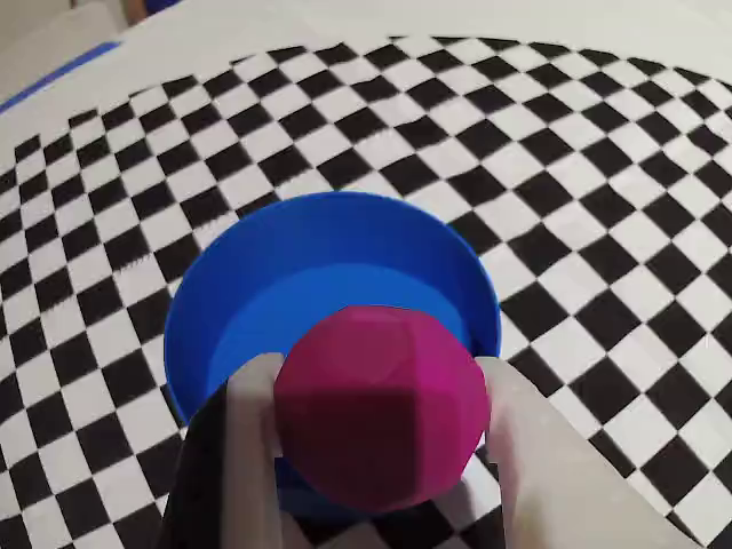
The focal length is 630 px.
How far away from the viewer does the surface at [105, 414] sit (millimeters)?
Somewhere near 200 mm.
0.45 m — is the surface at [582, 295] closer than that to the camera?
yes
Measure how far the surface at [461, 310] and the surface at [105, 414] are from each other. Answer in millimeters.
It comes to 137 mm.
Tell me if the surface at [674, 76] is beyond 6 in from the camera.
yes
